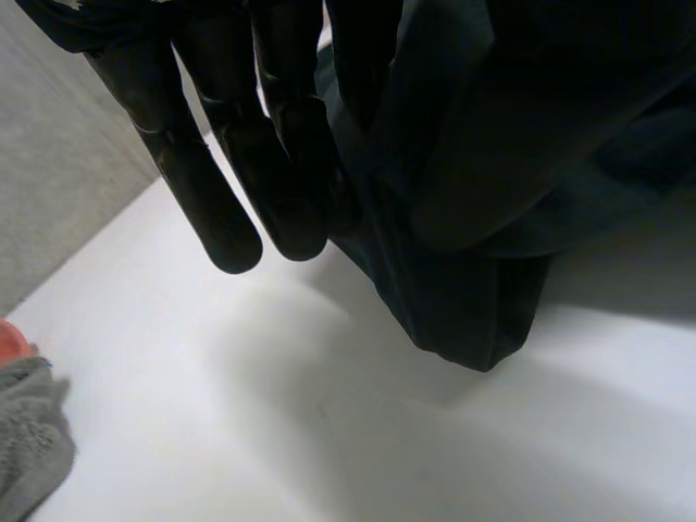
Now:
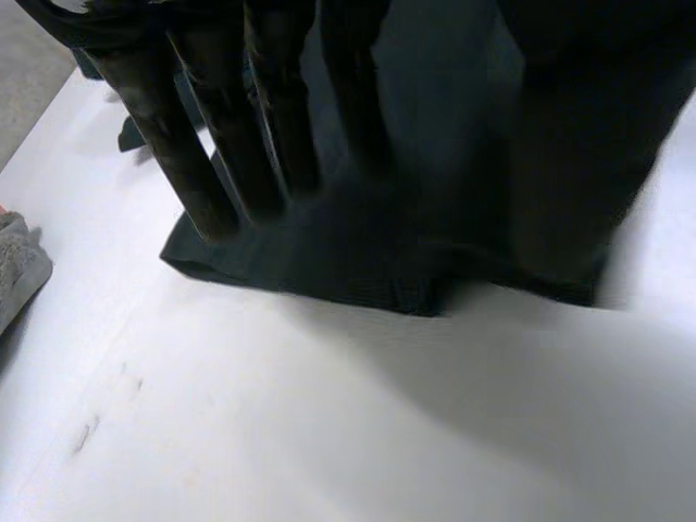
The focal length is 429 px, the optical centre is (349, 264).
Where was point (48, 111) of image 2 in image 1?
[110, 225]
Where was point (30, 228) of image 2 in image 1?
[56, 379]
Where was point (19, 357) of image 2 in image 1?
out of view
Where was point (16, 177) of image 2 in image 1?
[53, 298]
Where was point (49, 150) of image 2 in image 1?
[103, 270]
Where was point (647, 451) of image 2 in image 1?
out of view
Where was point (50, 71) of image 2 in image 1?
[124, 185]
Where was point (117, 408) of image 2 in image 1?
out of view
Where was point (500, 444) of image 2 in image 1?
out of view
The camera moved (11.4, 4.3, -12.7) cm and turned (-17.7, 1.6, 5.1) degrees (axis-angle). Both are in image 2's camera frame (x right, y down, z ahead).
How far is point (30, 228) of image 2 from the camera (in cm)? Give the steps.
Same point in image 1: (56, 379)
Lens distortion: small
Without the rotation = (56, 379) rotated by (17.7, -1.6, -5.1) degrees = (56, 270)
Parallax in y = 270 − 228 = 42 px
Pixels from centre = 270 − 264 = 6 px
Depth = (focal length × move down − pixels from centre × move ahead) ÷ parallax = (429 × 4.3 − 6 × (-12.7)) ÷ 42 = (1844.7 − (-76.2)) ÷ 42 = 1920.9 ÷ 42 = 45.7 cm
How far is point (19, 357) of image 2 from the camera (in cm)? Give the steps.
Same point in image 1: out of view, so can't triangulate
Estimated depth ≈ 34.1 cm
